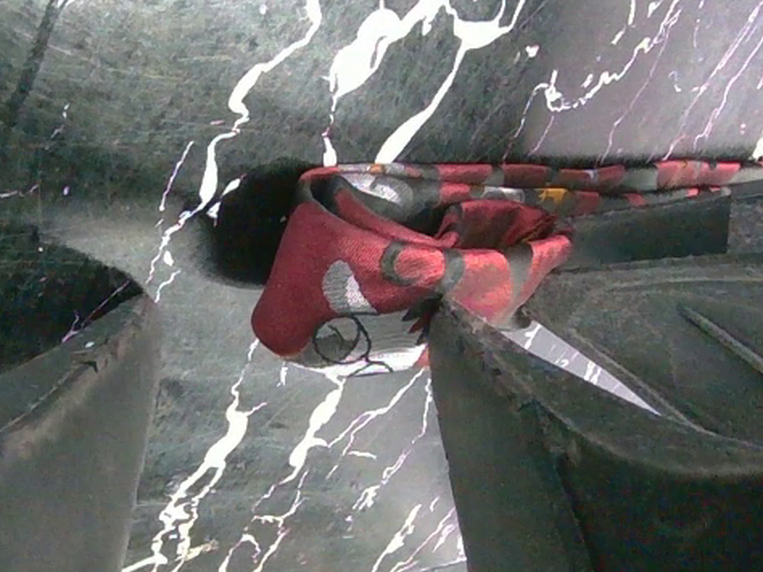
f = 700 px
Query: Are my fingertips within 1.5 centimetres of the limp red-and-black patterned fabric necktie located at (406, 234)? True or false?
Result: False
